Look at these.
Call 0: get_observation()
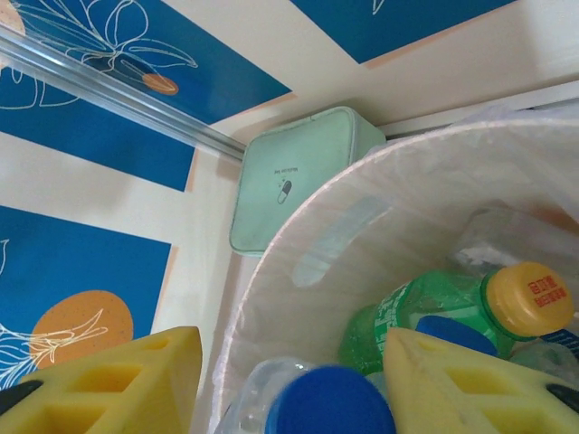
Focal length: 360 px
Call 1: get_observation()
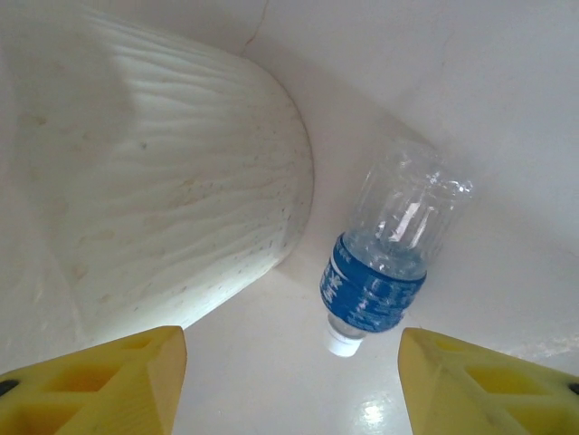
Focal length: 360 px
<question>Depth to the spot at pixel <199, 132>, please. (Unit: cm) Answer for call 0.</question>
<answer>72.8</answer>
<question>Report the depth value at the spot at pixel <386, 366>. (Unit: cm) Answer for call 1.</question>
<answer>30.0</answer>
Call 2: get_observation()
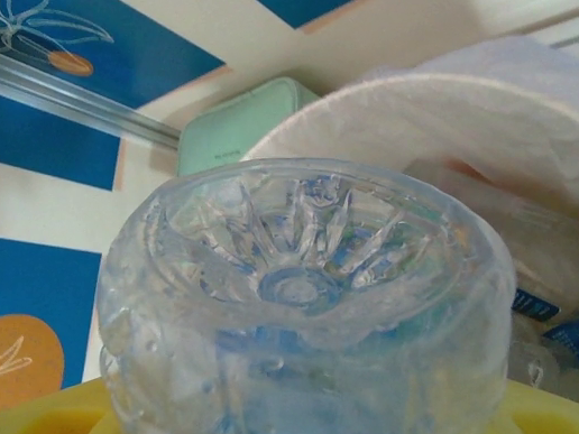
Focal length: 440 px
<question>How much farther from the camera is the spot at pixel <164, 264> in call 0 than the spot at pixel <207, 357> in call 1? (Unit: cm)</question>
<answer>26.2</answer>
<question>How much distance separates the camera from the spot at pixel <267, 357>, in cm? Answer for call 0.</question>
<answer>23.4</answer>
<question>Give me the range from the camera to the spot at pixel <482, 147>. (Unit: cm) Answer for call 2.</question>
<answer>22.3</answer>
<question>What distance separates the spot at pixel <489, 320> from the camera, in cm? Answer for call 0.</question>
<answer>15.4</answer>
